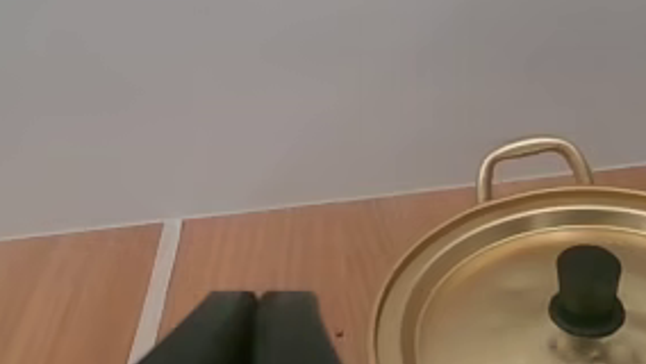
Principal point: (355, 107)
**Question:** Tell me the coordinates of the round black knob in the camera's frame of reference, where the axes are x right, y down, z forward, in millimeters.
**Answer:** (83, 74, 323)

